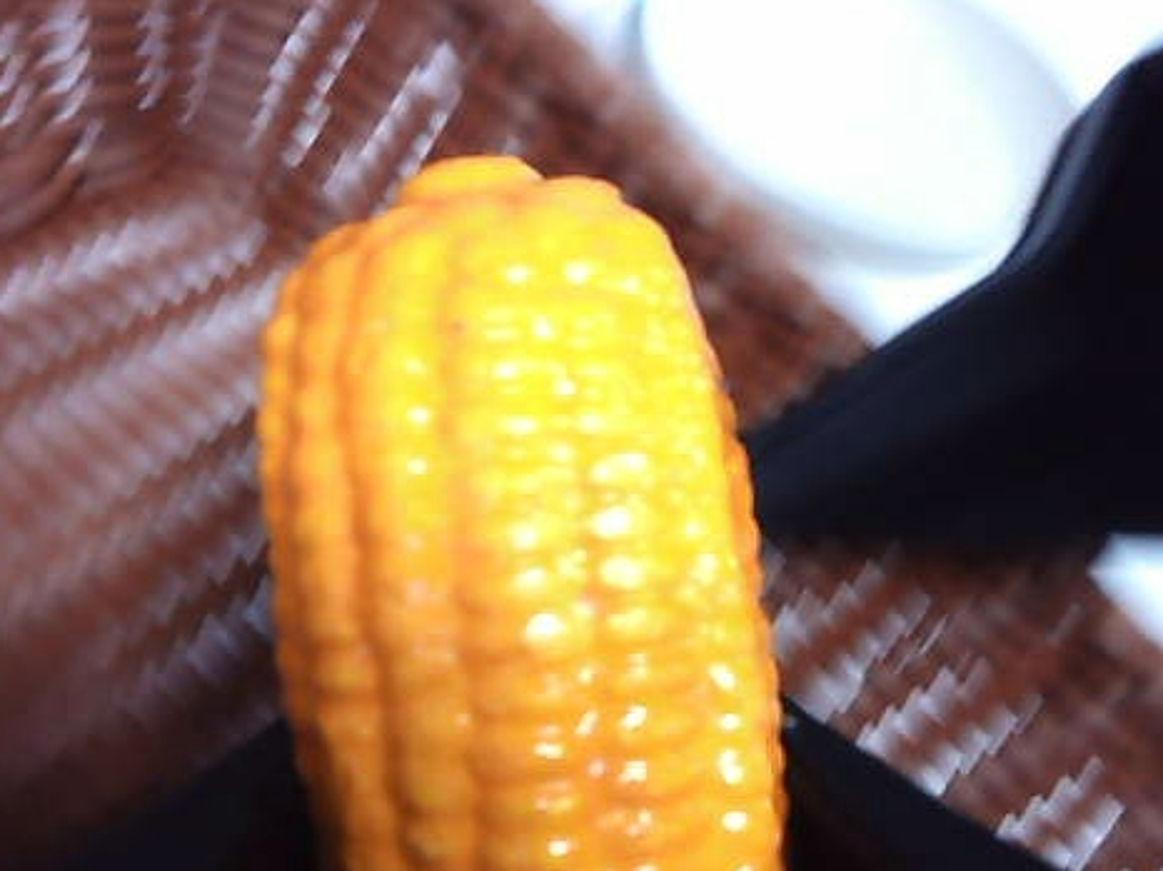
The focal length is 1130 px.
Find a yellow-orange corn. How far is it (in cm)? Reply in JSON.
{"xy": [530, 675], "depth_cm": 9.4}
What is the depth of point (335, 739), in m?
0.10
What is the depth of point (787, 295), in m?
0.21
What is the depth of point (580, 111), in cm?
21.6
